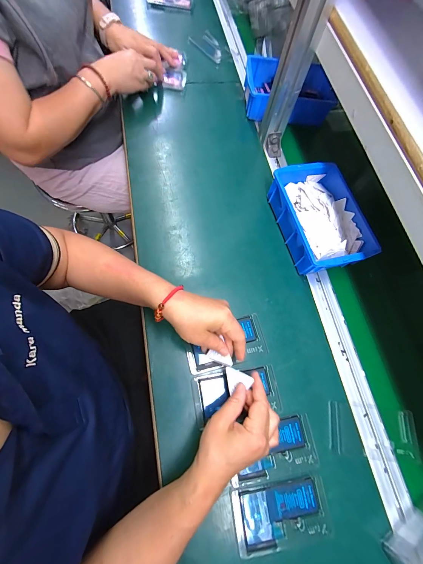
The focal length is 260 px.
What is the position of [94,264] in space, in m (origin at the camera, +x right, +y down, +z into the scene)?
(-0.167, -0.026, 0.366)

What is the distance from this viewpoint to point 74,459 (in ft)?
0.790

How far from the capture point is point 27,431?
20.6 centimetres

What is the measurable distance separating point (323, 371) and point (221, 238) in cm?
28.4

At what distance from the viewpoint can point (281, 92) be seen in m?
0.471

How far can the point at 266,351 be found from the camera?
40.8 centimetres

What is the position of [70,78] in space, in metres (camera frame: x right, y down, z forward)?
(-0.263, -0.382, 0.479)

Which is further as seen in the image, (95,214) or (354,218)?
(95,214)

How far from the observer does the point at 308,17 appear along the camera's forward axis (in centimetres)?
37.5

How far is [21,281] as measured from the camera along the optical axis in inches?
10.00

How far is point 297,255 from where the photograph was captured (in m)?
0.452

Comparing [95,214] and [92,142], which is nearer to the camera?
[92,142]

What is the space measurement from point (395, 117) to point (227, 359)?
0.371 m

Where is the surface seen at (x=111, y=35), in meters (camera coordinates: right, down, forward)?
(-0.229, -0.562, 0.583)

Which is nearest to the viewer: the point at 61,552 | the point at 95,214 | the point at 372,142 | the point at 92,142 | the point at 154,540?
the point at 61,552

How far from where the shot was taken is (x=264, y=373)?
0.398 metres

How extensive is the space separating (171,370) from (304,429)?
0.700 feet

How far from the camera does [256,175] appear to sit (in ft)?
1.772

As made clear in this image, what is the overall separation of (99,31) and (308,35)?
0.471m

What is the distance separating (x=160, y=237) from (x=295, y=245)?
24.3 centimetres

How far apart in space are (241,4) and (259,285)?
32.62 inches

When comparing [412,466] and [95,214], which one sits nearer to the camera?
[412,466]

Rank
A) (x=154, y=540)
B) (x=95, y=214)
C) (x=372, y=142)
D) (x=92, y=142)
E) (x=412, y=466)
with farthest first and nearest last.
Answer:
(x=95, y=214) → (x=92, y=142) → (x=412, y=466) → (x=372, y=142) → (x=154, y=540)
